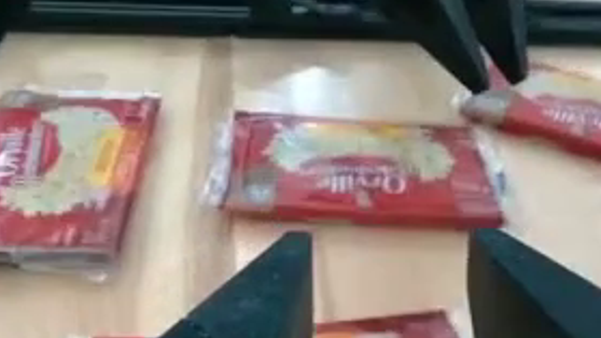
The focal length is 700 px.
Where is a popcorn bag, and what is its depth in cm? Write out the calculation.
Position in the image: (304, 169)
Edges: (215, 163), (501, 182)
Apparent size = sqrt((501 - 215)^2 + (182 - 163)^2) = 287 px
Real size: about 17.3 cm
Distance from the camera = focal length * real size / apparent size = 700 * 17.3 / 287 = 42.2 cm
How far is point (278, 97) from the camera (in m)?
0.504
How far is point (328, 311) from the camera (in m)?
0.332
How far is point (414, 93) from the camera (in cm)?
52.4
